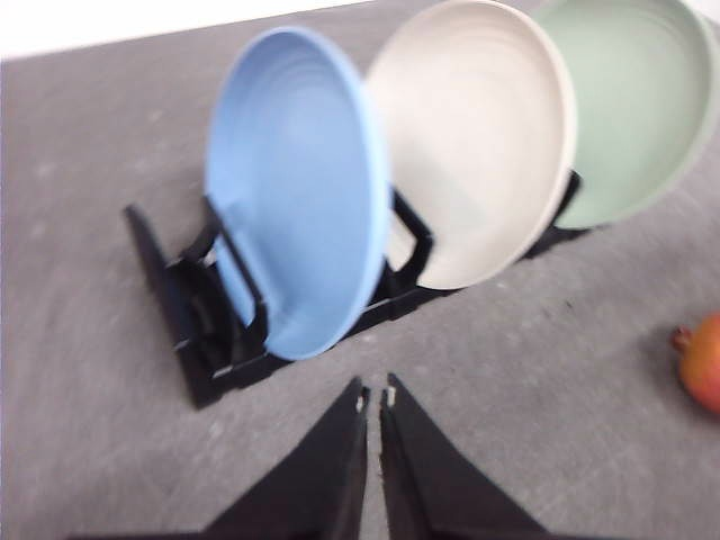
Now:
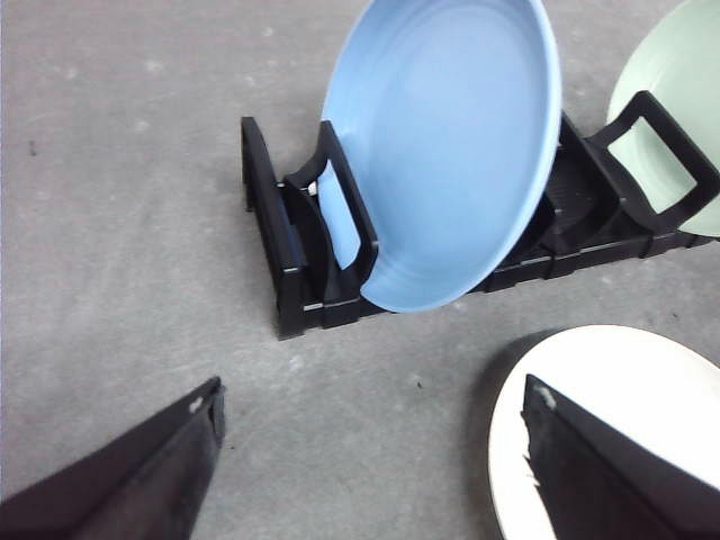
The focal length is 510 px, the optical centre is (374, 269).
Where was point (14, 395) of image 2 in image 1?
out of view
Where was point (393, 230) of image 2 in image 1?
[288, 283]
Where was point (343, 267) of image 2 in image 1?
[247, 327]
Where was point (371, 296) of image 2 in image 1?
[275, 349]
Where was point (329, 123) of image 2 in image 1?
[209, 196]
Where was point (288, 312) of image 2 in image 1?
[196, 382]
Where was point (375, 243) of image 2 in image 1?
[263, 301]
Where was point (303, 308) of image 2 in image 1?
[212, 376]
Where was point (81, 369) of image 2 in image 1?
[5, 480]
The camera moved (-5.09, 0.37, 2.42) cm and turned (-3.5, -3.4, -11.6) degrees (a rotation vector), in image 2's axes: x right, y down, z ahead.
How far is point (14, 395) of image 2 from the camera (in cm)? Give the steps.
Match in image 1: out of view, so can't triangulate
Depth by eye ≈ 28.5 cm
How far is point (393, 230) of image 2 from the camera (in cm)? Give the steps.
Match in image 1: (288, 283)
Lens distortion: small
Corrected for the turn = (288, 283) rotated by (3.5, 3.4, 11.6) degrees = (321, 238)
Shift in x = 321 − 393 = -72 px
Pixels from centre = 321 − 374 = -53 px
Depth = (focal length × move right − pixels from centre × move ahead) / shift = (510 × (-5.09) − (-53) × 2.42) / (-72) = (-2595.9 − (-128.26)) / (-72) = -2467.64 / (-72) = 34.3 cm
